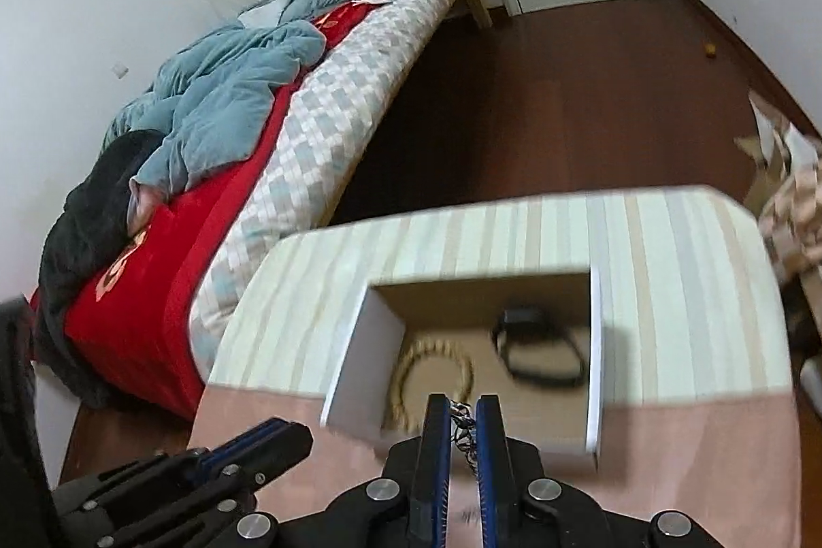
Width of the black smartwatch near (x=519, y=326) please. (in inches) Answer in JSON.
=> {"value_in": 2.2}
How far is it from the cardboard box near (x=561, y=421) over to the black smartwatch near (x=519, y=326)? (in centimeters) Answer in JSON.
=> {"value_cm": 7.8}
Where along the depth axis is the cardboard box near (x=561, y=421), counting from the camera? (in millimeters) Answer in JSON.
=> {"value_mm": 288}
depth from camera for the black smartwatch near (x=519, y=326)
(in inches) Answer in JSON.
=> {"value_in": 12.4}
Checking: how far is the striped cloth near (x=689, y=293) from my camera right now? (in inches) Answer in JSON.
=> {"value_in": 11.9}
